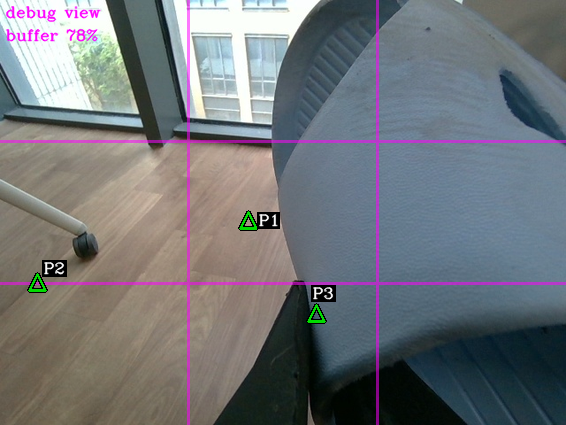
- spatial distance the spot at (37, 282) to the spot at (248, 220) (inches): 19.4
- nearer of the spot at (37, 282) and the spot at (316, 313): spot at (316, 313)
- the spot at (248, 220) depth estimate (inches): 35.5
